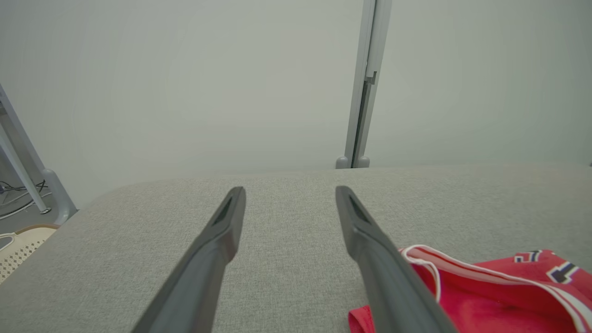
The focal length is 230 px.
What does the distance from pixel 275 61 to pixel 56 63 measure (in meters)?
0.58

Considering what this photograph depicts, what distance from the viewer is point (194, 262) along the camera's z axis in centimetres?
6.6

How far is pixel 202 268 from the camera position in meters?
0.07

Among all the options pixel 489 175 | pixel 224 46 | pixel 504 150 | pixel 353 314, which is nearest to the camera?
pixel 353 314

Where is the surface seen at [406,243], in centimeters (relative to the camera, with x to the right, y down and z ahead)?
(12.6, 7.9, 25.9)

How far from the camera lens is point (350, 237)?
81 millimetres

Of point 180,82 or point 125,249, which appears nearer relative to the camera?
point 125,249

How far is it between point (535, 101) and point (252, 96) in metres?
0.93

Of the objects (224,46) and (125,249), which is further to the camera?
(224,46)

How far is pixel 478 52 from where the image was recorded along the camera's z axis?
63.2cm

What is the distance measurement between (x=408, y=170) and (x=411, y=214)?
16.0 cm

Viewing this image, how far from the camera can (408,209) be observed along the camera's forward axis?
1.027 ft

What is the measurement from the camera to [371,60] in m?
0.63

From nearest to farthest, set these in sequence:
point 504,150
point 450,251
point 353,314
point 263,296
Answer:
point 353,314, point 263,296, point 450,251, point 504,150

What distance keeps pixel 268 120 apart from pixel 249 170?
0.597 feet

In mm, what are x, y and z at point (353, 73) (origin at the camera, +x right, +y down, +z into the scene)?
(161, -293, 643)

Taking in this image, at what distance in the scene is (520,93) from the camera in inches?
27.54

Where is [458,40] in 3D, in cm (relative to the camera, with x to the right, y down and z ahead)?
(45.4, -38.0, 61.4)

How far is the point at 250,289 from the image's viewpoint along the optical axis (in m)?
0.21

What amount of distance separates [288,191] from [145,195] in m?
0.24

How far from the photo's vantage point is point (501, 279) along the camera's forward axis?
174mm

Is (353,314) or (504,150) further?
(504,150)

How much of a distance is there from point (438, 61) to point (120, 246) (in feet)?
2.75
